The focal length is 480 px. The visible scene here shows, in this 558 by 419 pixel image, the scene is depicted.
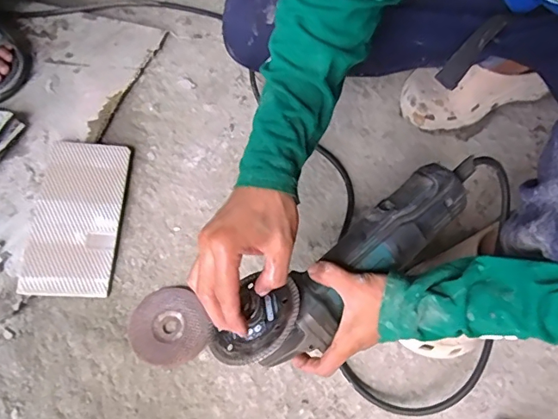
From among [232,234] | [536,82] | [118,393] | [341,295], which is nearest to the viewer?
[232,234]

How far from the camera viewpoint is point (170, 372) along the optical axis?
0.585 metres

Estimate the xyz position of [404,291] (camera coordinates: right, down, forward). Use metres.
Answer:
(0.114, 0.075, 0.431)

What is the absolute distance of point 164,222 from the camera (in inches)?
26.88

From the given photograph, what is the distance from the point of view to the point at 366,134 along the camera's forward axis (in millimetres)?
746

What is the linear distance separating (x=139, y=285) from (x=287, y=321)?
0.919 feet

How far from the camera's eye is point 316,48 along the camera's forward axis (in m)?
0.421

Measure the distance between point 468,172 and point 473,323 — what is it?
0.549 ft

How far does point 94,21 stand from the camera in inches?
33.54

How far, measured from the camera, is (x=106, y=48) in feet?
2.682

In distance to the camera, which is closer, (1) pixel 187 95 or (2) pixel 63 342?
(2) pixel 63 342

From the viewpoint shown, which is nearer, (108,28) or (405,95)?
(405,95)

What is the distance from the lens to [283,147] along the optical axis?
42.8cm

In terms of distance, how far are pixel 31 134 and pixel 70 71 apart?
13.0 centimetres

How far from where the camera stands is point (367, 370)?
576mm

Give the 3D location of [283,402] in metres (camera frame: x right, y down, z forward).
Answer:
(0.006, 0.228, 0.568)

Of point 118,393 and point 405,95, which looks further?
point 405,95

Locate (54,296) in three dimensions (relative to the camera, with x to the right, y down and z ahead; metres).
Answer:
(-0.282, 0.110, 0.628)

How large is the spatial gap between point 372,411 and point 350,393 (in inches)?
1.25

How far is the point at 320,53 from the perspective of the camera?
423 mm

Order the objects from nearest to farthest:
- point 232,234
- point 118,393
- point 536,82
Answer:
point 232,234 → point 118,393 → point 536,82

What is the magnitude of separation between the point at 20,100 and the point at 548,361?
2.699 feet

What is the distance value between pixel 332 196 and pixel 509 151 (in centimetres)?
28.9
